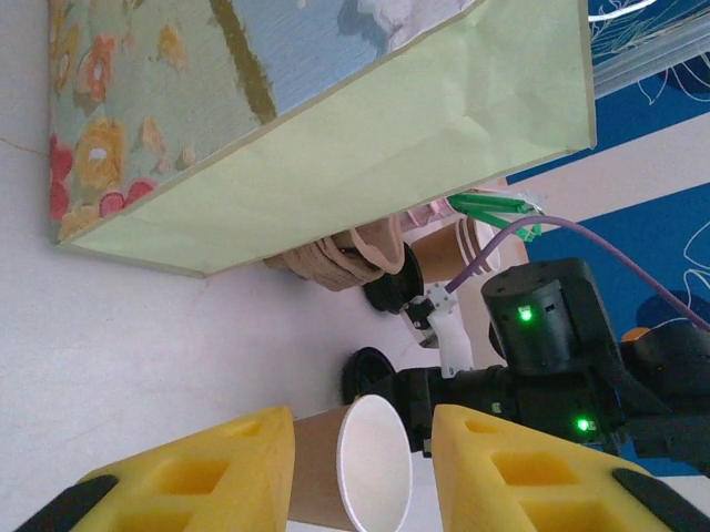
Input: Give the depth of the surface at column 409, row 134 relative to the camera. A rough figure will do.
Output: ~0.20 m
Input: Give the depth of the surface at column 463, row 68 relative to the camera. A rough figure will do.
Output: ~0.18 m
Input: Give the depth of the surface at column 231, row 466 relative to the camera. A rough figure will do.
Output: ~0.07 m
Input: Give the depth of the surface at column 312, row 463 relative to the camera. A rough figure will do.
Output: ~0.27 m
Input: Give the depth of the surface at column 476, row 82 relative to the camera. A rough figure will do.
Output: ~0.18 m
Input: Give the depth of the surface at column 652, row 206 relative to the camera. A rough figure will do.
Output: ~0.71 m
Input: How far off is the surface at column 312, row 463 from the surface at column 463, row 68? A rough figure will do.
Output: ~0.24 m
